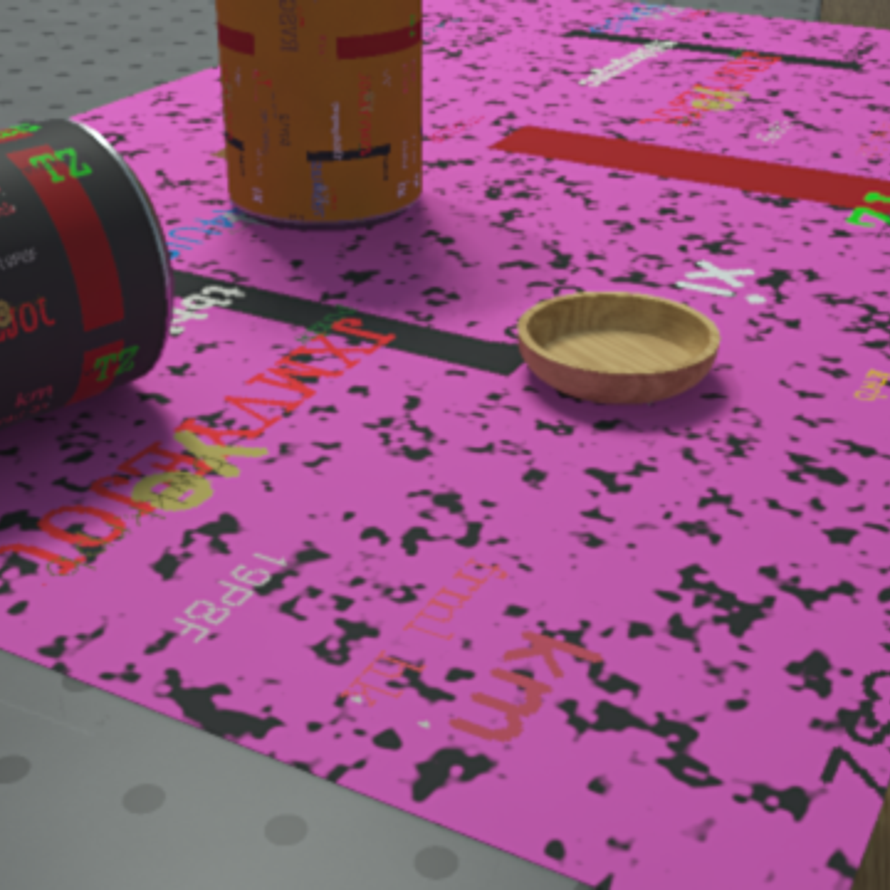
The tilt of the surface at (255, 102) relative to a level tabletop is 90°.
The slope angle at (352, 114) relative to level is 90°.
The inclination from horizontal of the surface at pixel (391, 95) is 90°.
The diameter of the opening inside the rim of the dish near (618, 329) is 46 millimeters.
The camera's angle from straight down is 61°.
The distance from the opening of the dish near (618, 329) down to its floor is 9 millimeters.
